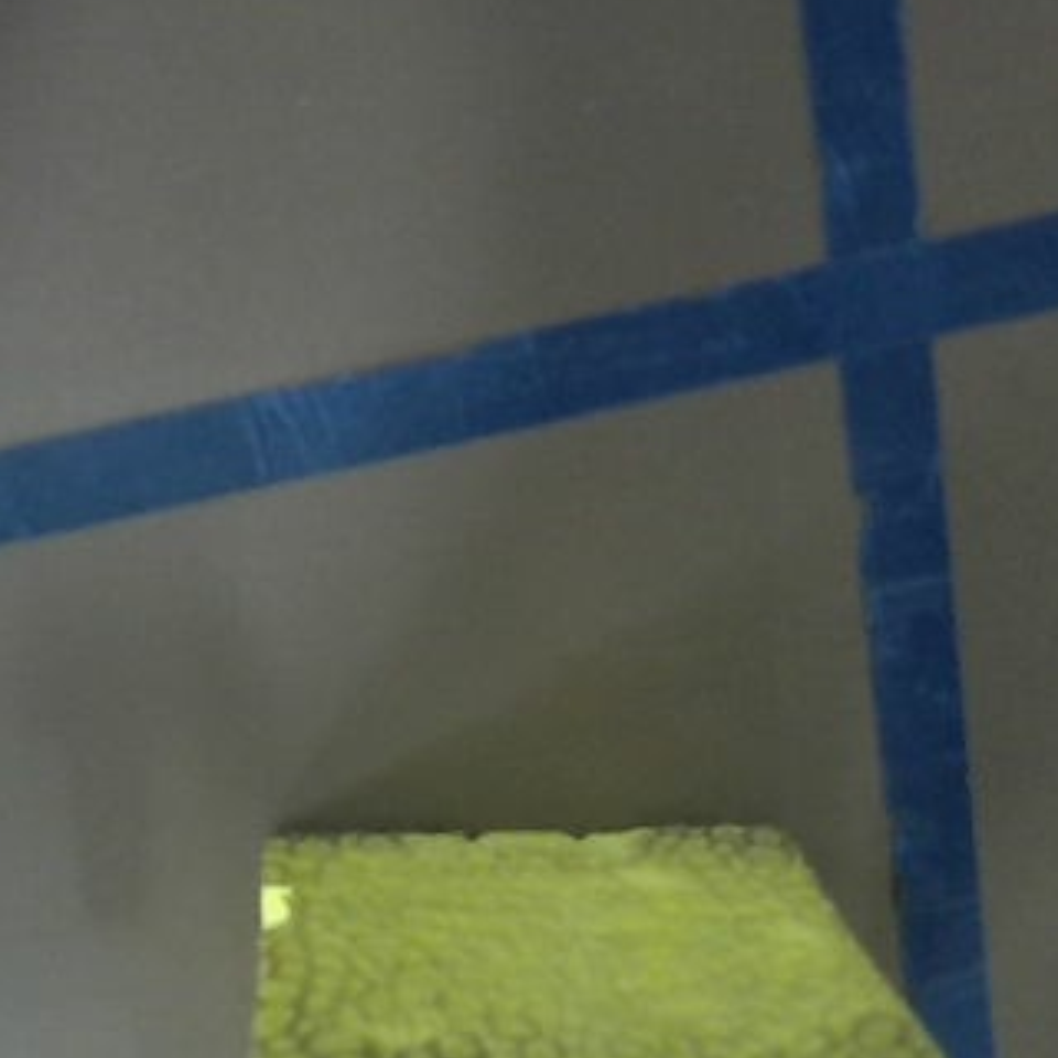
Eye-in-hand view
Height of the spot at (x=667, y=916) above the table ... 2.3 cm
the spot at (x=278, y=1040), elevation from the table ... 4.4 cm
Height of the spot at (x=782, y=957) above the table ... 3.3 cm
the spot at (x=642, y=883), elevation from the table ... 1.6 cm
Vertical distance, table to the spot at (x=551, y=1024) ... 4.3 cm
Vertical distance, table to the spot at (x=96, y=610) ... 0.0 cm
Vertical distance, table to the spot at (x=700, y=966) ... 3.4 cm
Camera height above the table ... 16.0 cm
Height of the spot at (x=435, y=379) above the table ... 0.0 cm
